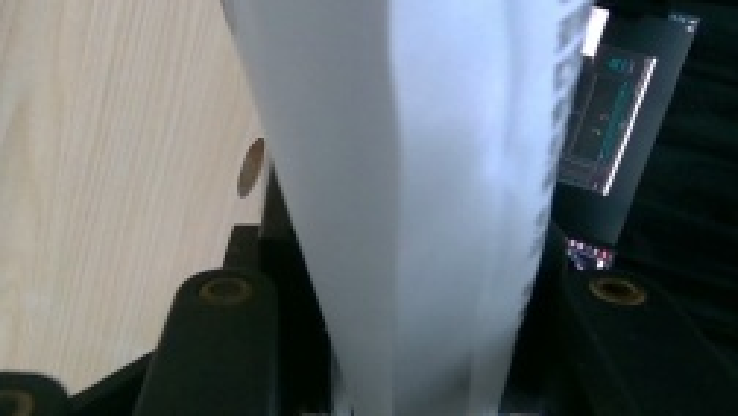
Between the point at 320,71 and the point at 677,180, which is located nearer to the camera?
the point at 320,71

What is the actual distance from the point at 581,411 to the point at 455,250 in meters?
0.024

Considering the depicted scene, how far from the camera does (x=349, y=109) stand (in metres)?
0.053

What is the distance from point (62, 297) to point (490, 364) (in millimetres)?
258

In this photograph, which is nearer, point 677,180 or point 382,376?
point 382,376

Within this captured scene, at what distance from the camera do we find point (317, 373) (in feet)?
0.274

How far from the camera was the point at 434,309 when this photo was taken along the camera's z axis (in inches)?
2.67

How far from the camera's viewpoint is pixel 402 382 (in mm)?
75

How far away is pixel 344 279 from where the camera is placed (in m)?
0.068

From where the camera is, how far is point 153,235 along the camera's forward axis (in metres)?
0.355

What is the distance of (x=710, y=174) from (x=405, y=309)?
1.950m

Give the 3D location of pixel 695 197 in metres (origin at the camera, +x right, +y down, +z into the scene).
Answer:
(0.889, -0.032, 1.802)

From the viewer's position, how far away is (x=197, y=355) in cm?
6.4

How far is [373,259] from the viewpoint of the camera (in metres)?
0.063

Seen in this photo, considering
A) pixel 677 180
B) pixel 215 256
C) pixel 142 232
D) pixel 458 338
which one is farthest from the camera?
pixel 677 180

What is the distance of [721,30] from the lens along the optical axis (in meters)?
1.713

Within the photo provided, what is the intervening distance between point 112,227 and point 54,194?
0.183ft

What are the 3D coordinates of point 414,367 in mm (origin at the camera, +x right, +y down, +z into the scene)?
(5, 18, 74)

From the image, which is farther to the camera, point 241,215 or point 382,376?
point 241,215

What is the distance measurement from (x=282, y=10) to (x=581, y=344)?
0.152ft

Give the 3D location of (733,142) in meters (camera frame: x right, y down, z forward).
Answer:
(0.975, -0.180, 1.761)

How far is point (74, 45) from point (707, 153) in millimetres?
1855

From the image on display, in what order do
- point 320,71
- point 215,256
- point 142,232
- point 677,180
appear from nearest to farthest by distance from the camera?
point 320,71
point 142,232
point 215,256
point 677,180
